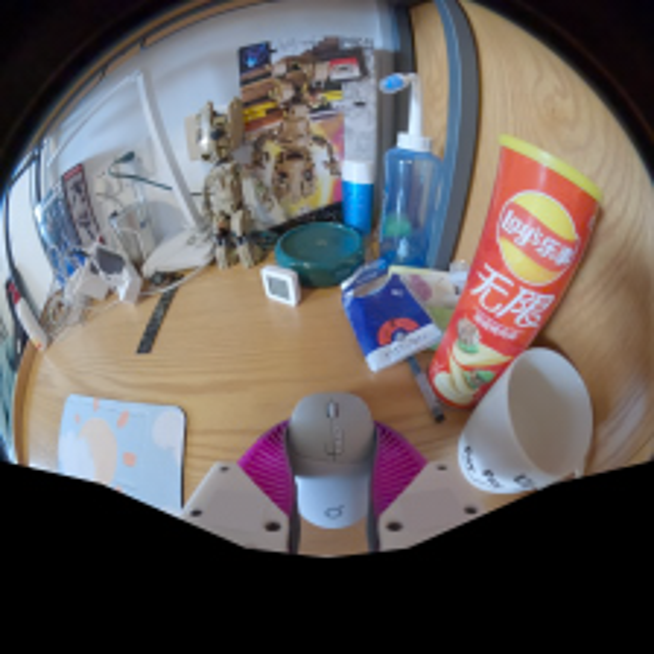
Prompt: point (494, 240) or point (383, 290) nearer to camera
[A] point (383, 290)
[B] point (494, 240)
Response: B

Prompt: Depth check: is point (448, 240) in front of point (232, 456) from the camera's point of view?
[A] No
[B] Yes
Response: A

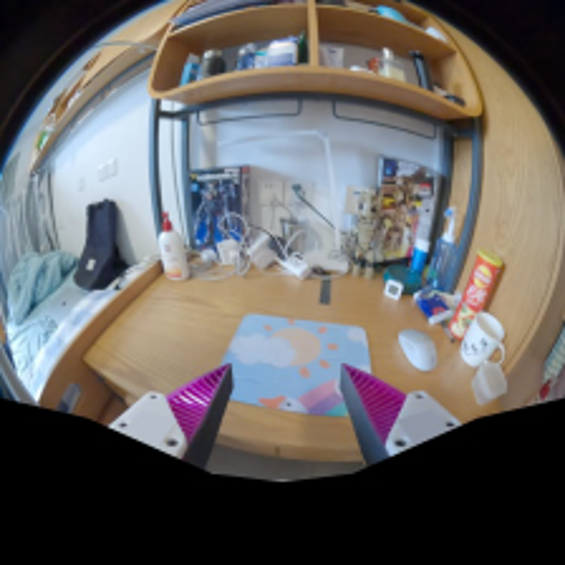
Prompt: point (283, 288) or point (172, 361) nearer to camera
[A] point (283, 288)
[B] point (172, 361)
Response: B

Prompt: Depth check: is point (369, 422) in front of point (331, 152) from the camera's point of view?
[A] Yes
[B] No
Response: A

